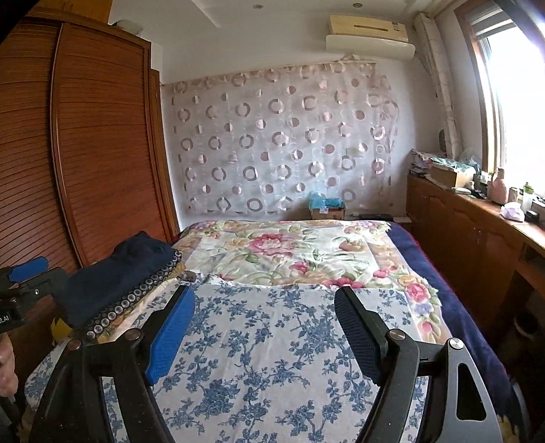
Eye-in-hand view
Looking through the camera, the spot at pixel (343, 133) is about 199.2 cm away.
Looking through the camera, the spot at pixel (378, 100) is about 184.2 cm away.
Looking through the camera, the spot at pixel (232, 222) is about 153.3 cm away.
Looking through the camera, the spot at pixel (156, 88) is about 114.5 cm away.
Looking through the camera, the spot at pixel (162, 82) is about 194.2 cm away.
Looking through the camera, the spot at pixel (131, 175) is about 101.7 cm away.
